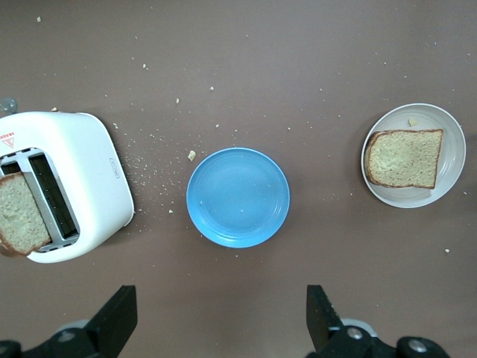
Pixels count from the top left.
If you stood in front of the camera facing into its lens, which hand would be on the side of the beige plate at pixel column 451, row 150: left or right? Left
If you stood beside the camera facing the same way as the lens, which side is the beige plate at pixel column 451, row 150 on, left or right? Right
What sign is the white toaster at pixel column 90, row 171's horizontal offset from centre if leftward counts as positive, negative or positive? Positive
